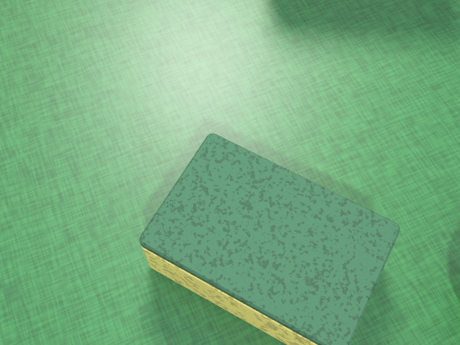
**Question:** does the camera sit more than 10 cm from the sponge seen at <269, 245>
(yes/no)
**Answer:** yes

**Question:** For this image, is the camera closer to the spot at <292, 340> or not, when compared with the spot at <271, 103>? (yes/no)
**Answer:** yes

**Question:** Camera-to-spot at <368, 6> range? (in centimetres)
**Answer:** I'd estimate 37.9 cm.

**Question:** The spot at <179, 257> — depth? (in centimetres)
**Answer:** It's roughly 25.5 cm from the lens.

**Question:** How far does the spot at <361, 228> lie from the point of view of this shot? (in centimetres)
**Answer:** 26.3 cm from the camera.

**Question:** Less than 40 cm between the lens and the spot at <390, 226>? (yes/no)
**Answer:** yes

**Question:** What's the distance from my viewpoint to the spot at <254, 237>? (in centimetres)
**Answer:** Close to 26.0 cm.

